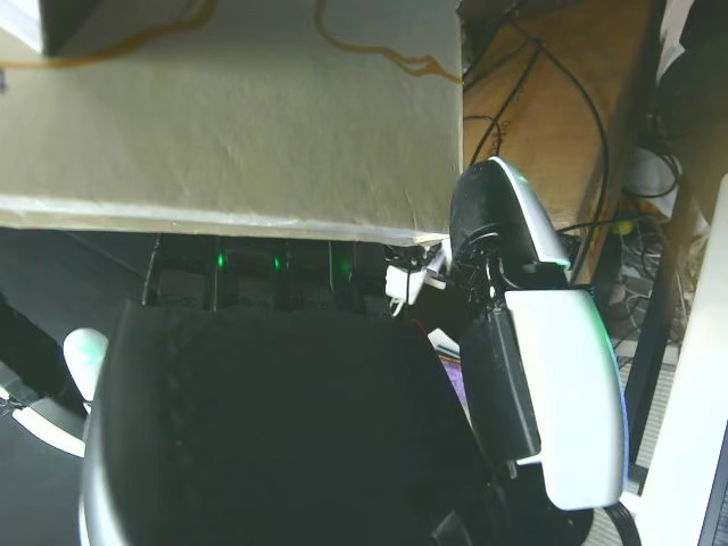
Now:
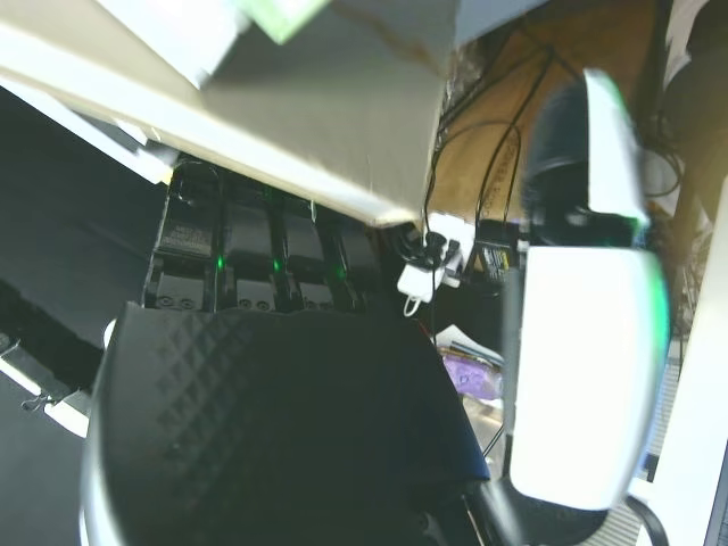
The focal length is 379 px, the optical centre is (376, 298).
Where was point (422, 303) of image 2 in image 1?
[406, 304]
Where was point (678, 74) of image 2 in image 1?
[672, 65]
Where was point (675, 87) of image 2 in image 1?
[668, 80]
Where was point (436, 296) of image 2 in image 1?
[418, 297]
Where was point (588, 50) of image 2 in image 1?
[578, 44]
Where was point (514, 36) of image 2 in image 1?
[503, 30]
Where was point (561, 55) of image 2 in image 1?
[550, 48]
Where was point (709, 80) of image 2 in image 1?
[704, 73]
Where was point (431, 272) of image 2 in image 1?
[415, 274]
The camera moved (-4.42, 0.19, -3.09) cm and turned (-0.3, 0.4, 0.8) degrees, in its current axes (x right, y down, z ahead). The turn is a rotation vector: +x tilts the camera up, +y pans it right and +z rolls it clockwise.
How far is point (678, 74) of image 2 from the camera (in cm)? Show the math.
Match in image 1: (672, 65)
Lens distortion: too large to triangulate
Depth: about 55.4 cm
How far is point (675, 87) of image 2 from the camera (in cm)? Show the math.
Match in image 1: (668, 80)
Lens distortion: too large to triangulate
Depth: about 56.8 cm
